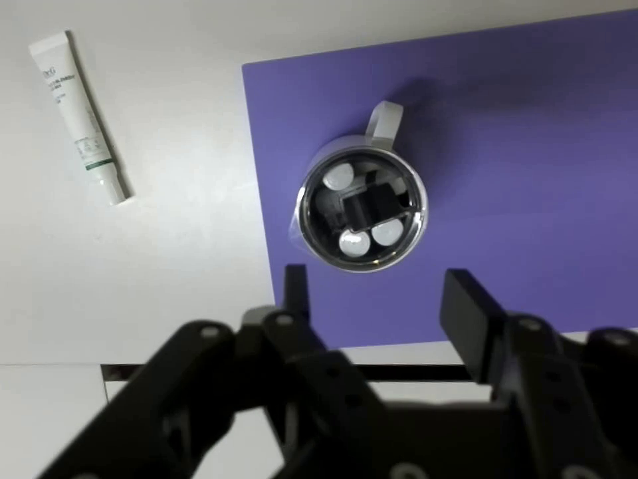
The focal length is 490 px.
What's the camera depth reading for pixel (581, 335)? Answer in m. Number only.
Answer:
0.447
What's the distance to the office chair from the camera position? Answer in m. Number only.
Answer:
No office chair visible
